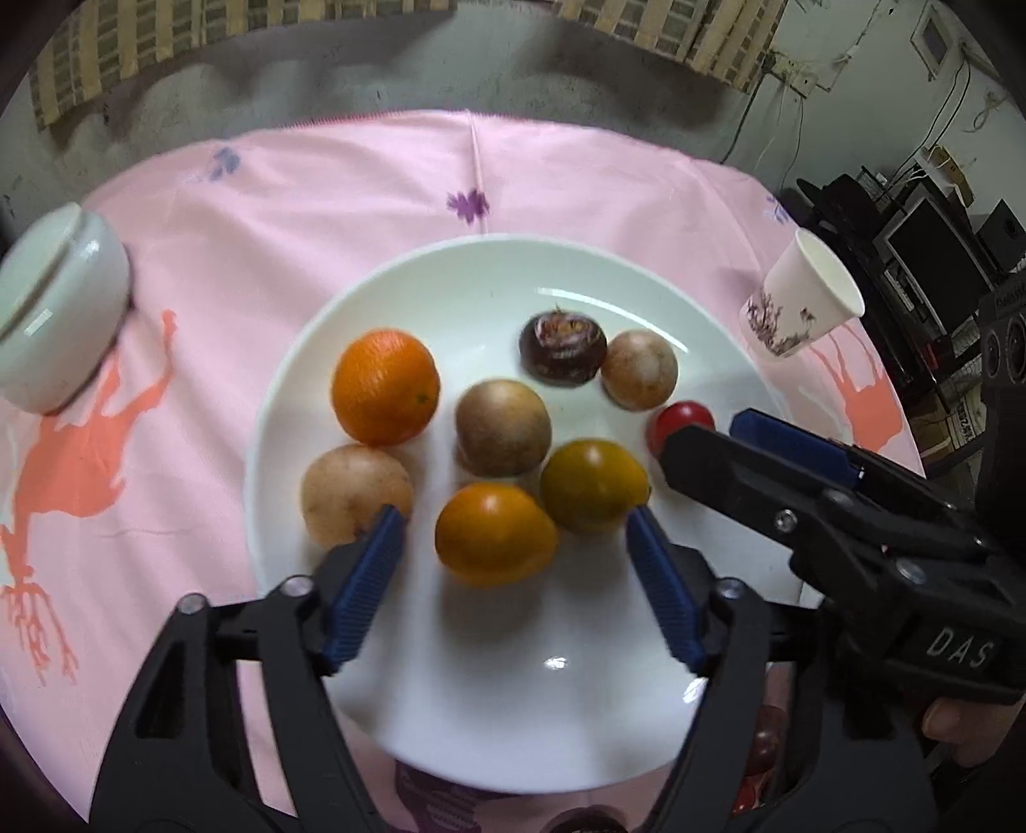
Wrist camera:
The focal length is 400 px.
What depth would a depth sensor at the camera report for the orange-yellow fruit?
about 115 mm
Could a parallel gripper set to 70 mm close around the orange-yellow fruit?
yes
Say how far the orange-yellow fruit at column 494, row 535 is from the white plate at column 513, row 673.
about 68 mm
